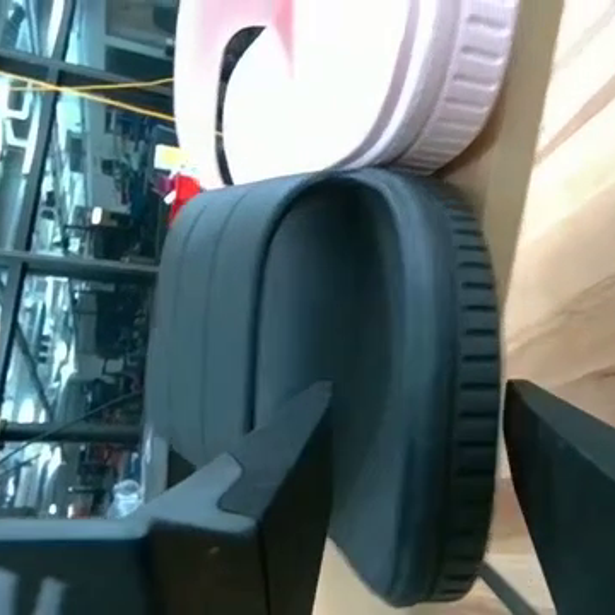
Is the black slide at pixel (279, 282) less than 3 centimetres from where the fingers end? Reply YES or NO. NO
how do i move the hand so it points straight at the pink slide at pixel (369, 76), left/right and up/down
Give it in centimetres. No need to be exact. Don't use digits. left one centimetre, then up six centimetres
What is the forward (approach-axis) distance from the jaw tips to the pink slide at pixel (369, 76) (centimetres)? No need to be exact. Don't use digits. four centimetres
